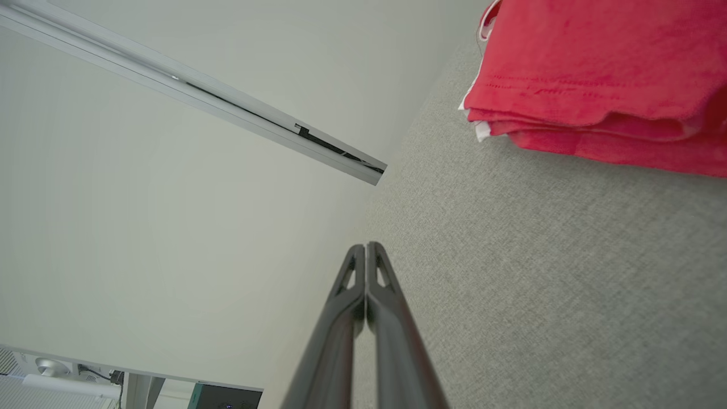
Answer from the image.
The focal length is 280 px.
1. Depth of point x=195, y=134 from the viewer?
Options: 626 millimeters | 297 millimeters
626 millimeters
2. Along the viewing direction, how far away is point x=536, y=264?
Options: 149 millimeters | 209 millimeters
149 millimeters
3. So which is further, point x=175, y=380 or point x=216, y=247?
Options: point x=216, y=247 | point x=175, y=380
point x=175, y=380
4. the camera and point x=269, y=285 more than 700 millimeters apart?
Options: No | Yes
Yes
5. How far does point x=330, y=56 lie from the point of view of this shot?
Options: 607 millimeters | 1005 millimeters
607 millimeters
